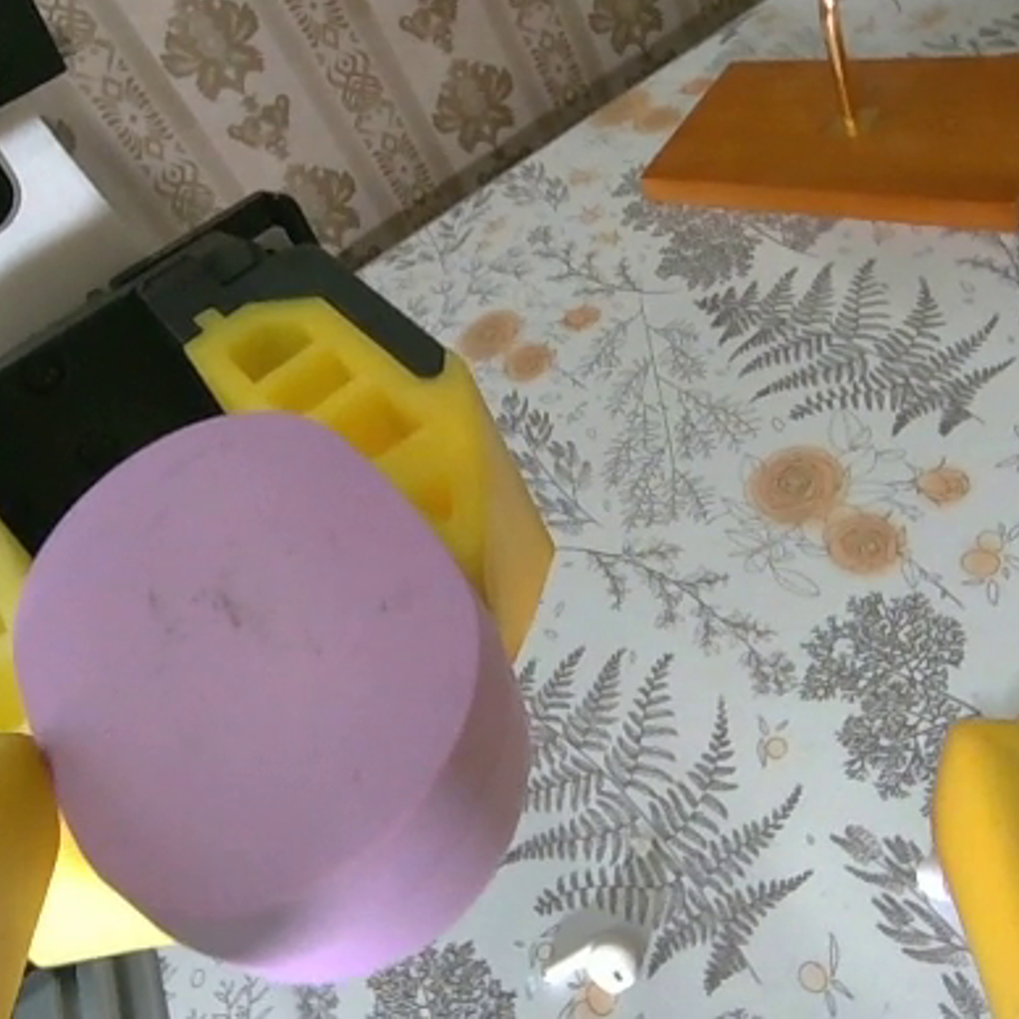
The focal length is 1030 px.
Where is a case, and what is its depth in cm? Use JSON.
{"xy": [266, 692], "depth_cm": 9.0}
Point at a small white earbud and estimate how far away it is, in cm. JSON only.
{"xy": [594, 959], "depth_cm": 32.7}
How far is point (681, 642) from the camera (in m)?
0.403
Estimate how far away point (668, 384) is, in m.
0.506
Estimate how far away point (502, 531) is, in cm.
12.3
